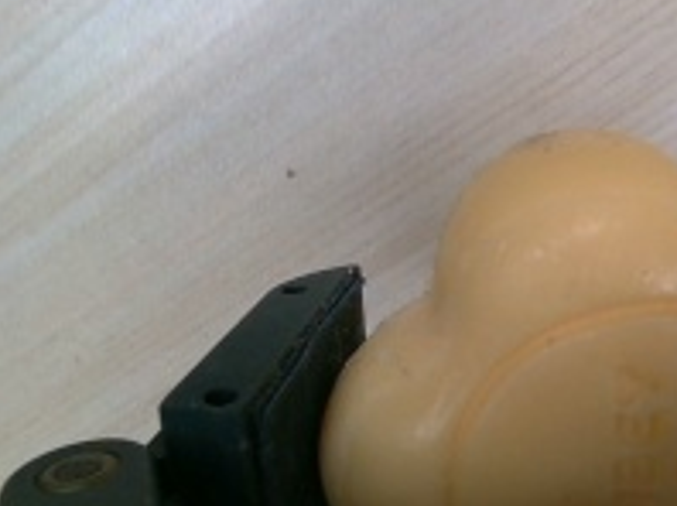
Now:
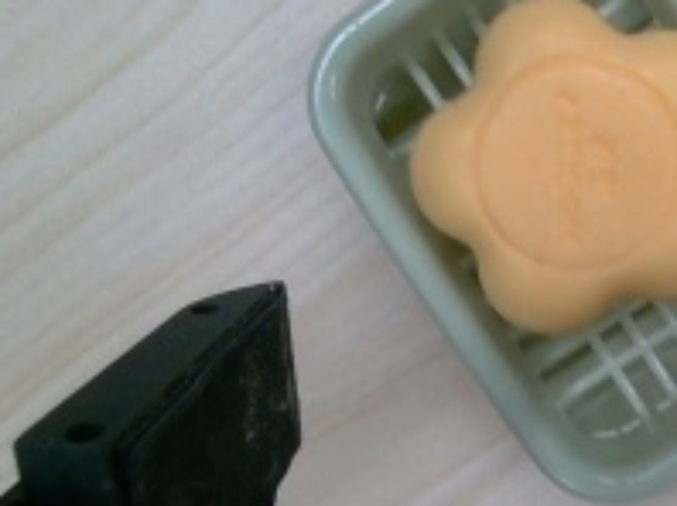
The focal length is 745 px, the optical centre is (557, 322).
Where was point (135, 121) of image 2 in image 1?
out of view
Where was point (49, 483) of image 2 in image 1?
on the gripper
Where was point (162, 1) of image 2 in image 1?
out of view
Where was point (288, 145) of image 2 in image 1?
out of view
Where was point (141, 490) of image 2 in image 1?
on the gripper
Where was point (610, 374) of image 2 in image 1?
out of view
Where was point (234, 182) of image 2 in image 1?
out of view
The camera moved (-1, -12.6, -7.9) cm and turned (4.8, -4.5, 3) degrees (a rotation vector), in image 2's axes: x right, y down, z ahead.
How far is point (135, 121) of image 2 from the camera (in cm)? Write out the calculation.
In image 1: out of view, so can't triangulate
Depth ≈ 19.3 cm
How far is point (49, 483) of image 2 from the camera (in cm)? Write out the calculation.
In image 1: it moves with the camera, so can't triangulate
Depth ≈ 6.3 cm
